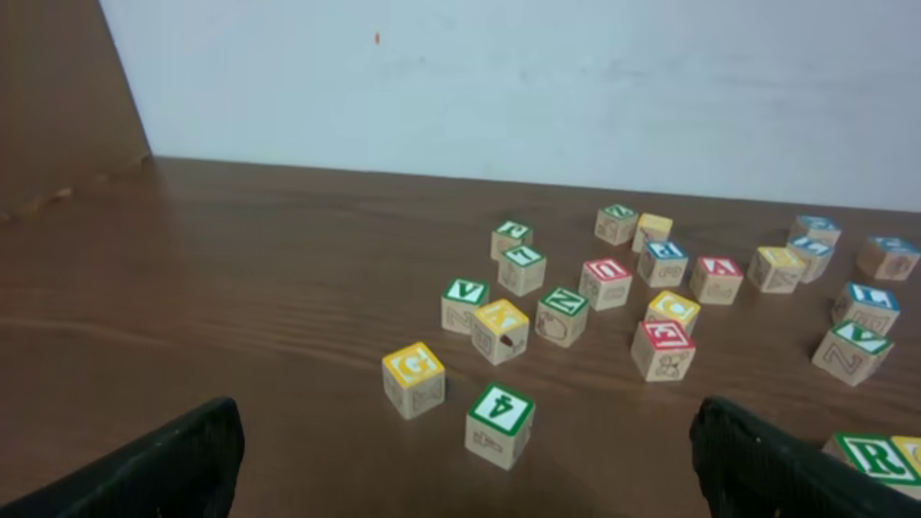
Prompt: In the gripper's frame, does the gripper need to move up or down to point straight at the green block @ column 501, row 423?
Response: down

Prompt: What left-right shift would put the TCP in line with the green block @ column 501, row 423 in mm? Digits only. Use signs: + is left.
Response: -21

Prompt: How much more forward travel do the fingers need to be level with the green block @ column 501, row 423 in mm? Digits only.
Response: 120

